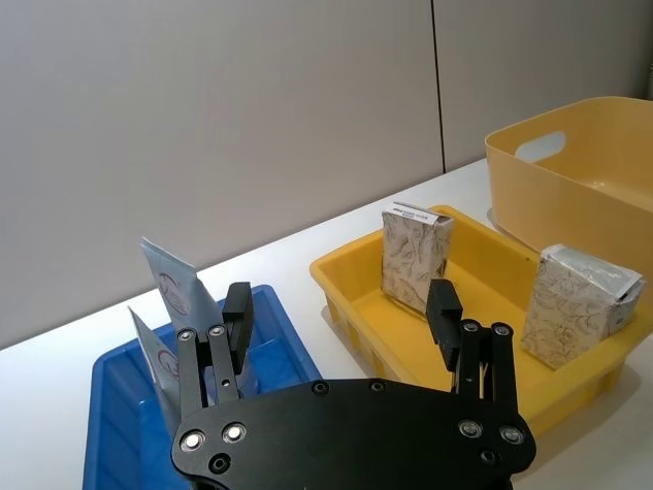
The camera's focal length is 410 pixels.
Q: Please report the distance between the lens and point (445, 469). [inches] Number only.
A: 4.1
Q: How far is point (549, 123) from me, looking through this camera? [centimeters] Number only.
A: 50.7
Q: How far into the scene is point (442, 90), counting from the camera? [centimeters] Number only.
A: 64.0
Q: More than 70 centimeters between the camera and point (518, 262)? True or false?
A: false
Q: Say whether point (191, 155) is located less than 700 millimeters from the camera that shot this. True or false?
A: true
